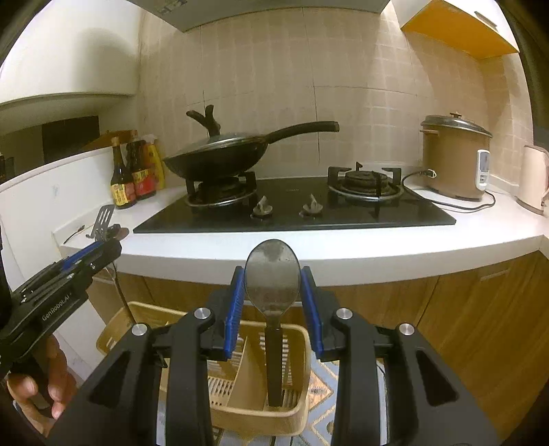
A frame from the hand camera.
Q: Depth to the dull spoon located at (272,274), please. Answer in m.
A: 0.120 m
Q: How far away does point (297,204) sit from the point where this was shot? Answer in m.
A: 0.474 m
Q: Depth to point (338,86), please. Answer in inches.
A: 25.9 in
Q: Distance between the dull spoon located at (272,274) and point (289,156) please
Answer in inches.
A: 29.1 in
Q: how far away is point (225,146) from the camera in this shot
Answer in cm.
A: 43.7 cm
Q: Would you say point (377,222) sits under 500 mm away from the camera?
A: Yes
